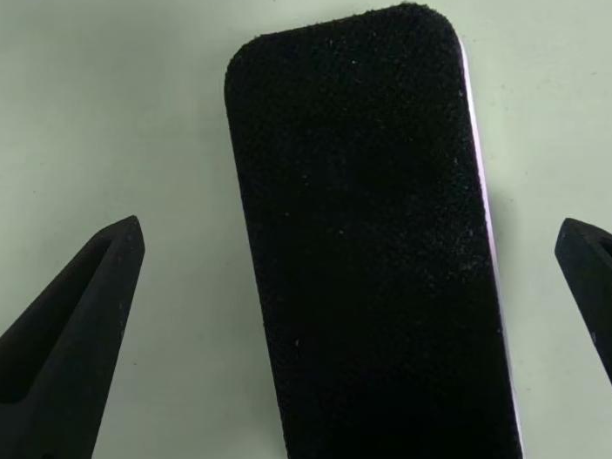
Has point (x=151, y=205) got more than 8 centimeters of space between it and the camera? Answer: yes
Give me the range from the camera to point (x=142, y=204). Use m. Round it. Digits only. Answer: 0.17
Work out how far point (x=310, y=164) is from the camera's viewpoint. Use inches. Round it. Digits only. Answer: 5
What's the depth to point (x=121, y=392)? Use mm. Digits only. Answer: 171
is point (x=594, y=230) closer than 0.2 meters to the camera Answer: yes
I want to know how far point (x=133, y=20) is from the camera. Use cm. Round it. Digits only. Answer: 17
